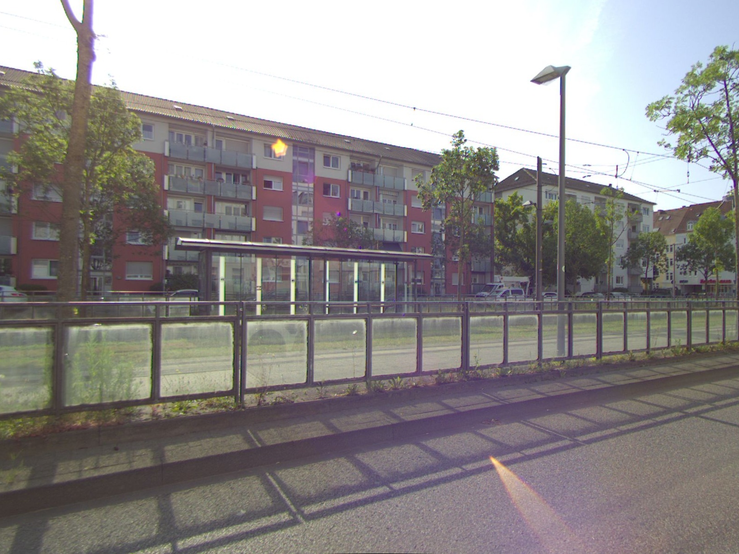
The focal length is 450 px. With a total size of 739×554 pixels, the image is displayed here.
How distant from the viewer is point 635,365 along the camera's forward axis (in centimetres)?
715

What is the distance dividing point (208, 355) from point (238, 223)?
31.5m

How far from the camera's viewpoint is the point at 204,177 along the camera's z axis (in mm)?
37738

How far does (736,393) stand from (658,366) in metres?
1.08

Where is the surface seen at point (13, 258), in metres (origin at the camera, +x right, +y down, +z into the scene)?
(-24.24, -1.24, 31.72)

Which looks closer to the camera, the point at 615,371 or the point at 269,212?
the point at 615,371

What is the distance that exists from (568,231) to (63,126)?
45.9 meters

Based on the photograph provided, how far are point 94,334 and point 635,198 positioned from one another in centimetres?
8017

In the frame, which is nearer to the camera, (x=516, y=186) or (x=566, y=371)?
(x=566, y=371)

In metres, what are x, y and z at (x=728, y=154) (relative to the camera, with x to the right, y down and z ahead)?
(9.01, -2.96, 11.19)

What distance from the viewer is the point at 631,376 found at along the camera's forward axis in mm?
6411

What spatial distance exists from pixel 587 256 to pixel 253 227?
3215 cm

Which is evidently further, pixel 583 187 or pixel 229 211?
pixel 583 187

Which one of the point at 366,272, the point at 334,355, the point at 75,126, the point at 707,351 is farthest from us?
the point at 366,272

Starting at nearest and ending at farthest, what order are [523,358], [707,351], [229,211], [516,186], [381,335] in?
[523,358]
[707,351]
[381,335]
[229,211]
[516,186]

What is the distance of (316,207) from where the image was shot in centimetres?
4288

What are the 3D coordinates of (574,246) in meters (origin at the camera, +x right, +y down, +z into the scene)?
(18.62, -2.69, 40.89)

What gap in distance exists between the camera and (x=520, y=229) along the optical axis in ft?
179

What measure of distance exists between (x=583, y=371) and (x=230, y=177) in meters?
38.1

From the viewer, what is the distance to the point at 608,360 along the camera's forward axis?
705cm

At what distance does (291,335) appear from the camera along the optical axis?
12846 mm

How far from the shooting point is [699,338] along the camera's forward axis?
8.87m

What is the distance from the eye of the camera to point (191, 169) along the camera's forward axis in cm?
3856
